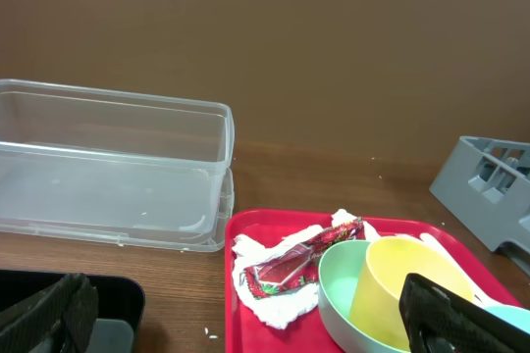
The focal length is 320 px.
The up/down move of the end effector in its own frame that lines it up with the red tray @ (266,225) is 0.155 metres down.
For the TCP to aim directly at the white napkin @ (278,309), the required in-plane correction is 0.026 metres right and 0.158 metres down.
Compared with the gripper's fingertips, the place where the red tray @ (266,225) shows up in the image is higher.
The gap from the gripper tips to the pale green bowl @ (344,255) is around 0.242 metres.
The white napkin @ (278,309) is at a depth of 0.283 metres.
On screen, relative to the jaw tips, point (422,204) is higher.
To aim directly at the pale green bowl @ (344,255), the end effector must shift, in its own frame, down.
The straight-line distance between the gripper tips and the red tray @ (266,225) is 0.302 metres.
